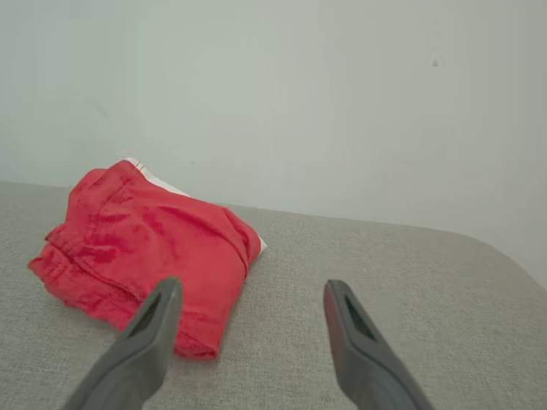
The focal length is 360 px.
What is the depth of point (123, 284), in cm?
22.5
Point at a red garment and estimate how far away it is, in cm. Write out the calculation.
Pixel: (141, 235)
Endpoints: (66, 218), (236, 299)
Apparent size = sqrt((236 - 66)**2 + (299 - 218)**2) = 188 px
Physical size ~ 13.1 cm
Depth = focal length * physical size / apparent size = 360 * 13.1 / 188 = 25.1 cm
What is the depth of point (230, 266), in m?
0.26
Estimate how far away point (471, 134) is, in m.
0.60
